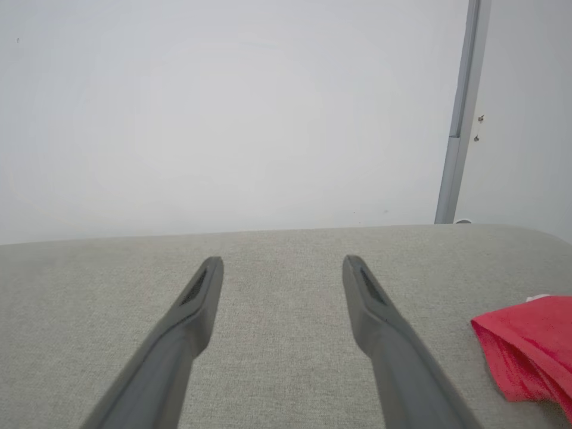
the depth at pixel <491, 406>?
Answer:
0.203 m.
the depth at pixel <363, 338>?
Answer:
0.083 m.
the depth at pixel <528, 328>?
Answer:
0.217 m.
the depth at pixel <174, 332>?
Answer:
0.072 m.
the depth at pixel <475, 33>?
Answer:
0.494 m.
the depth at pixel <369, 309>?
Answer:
0.081 m.
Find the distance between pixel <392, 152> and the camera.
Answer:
0.569 m.
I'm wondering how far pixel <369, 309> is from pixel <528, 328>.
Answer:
0.214 m.
